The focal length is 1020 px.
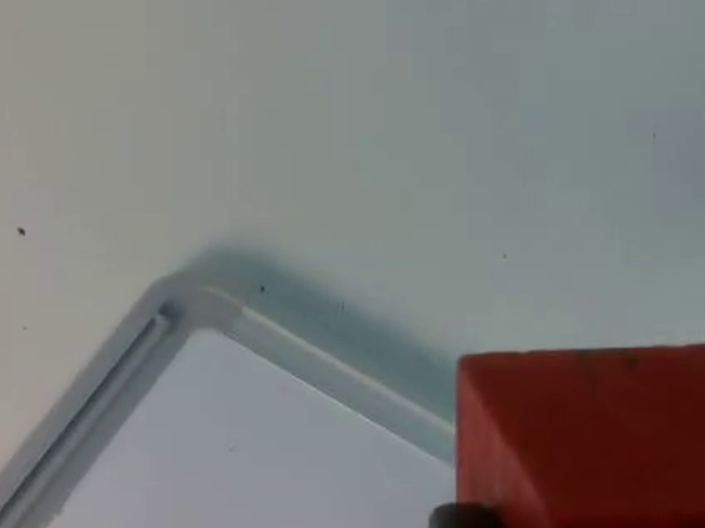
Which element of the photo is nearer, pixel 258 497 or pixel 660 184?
pixel 258 497

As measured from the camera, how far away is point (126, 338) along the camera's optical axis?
27.9cm

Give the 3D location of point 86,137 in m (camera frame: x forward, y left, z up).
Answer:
(0.325, 0.084, 0.040)

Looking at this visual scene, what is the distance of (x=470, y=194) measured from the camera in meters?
0.336

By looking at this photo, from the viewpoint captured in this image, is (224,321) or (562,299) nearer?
(224,321)

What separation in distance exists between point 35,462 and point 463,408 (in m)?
0.149

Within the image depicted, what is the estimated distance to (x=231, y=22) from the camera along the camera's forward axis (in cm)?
36.2

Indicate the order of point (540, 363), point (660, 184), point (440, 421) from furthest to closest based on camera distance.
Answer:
point (660, 184) > point (440, 421) > point (540, 363)

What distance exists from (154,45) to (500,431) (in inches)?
10.30

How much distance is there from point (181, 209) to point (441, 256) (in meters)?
0.082

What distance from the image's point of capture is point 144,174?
32.1cm

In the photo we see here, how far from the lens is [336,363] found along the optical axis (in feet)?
0.939

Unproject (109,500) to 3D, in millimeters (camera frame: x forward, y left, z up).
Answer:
(255, 61, -59)

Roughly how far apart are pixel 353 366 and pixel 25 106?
137 millimetres

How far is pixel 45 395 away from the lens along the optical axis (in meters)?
0.271

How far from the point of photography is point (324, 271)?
12.25 inches

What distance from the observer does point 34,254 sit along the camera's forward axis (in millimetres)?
299

